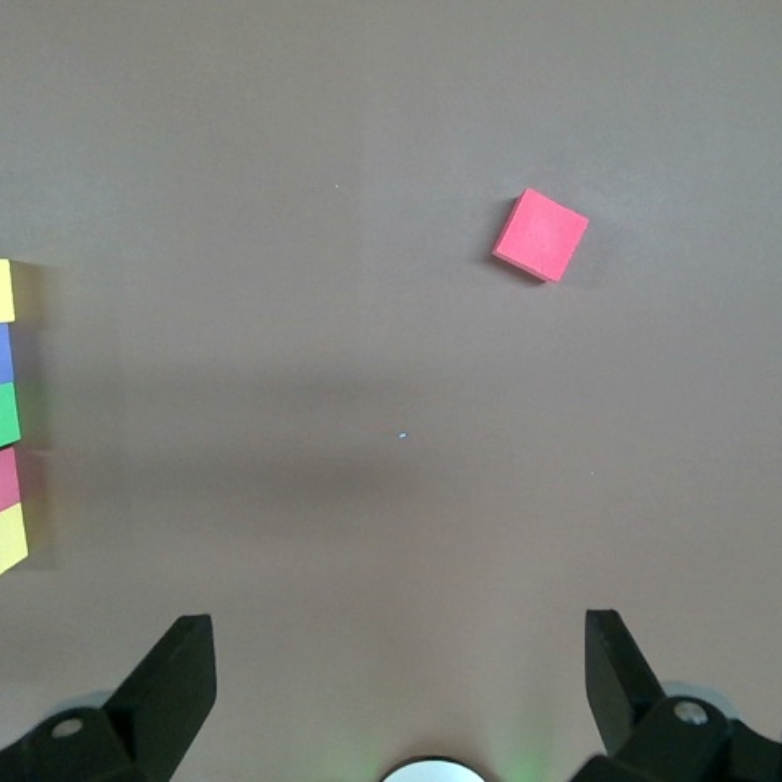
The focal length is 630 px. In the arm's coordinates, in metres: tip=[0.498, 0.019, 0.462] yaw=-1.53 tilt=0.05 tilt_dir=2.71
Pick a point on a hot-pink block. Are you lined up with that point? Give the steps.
Hot-pink block: pixel (541, 235)
Where the gripper would land: (438, 377)
Offset right in the picture ≈ 0.092 m
Offset up in the picture ≈ 0.130 m
Picture right, in the arm's axes = (cos(yaw), sin(yaw)) = (cos(-1.53), sin(-1.53)) = (0.041, -0.999)
Picture up, in the arm's axes = (-sin(yaw), cos(yaw)) = (0.999, 0.041)
Move = offset right × picture right + offset up × picture up = 0.092 × (0.041, -0.999) + 0.130 × (0.999, 0.041) = (0.134, -0.087) m
New position = tip + move = (0.498, 0.019) + (0.134, -0.087) = (0.632, -0.068) m
Length of the move = √(0.134² + (-0.087)²) = 0.160 m
Lined up (within 0.02 m)? 0.160 ≥ 0.02, so no
